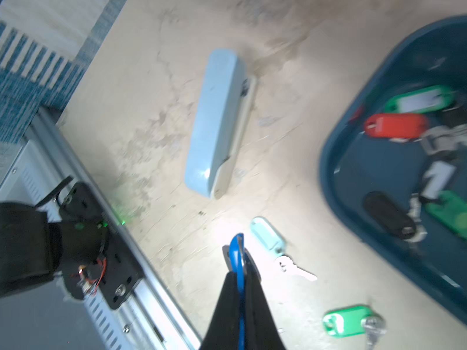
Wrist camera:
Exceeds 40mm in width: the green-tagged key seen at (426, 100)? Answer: no
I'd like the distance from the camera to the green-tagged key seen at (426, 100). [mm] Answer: 186
